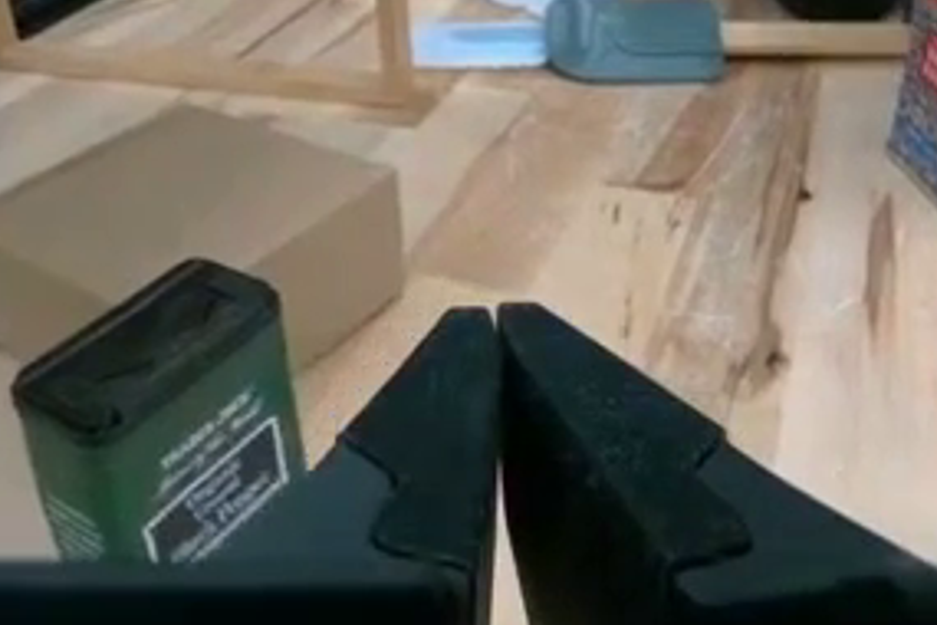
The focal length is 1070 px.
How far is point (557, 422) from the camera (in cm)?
7.8
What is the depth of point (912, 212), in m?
0.411
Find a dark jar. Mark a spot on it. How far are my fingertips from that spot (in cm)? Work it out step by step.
Where the fingertips would meet: pixel (470, 367), depth ≈ 11.0 cm
Dark jar: pixel (159, 412), depth ≈ 23.1 cm
Forward = object depth - fingertip depth = 23.1 - 11.0 = 12.1 cm
Right of the fingertips ≈ -5.6 cm
Down from the fingertips ≈ 3.1 cm
Total distance = √(forward² + right² + down²) = √(12.1² + (-5.6)² + 3.1²) = 13.7 cm
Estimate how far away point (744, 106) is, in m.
0.504
